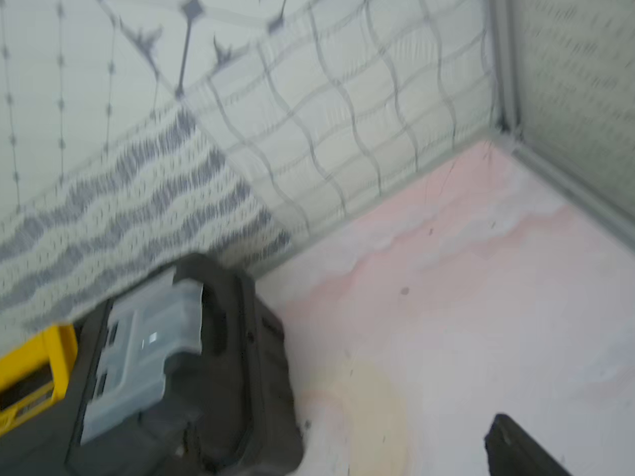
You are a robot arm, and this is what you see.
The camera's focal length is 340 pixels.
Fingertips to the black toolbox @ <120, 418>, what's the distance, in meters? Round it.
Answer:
0.25
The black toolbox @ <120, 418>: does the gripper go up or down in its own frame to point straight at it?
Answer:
down
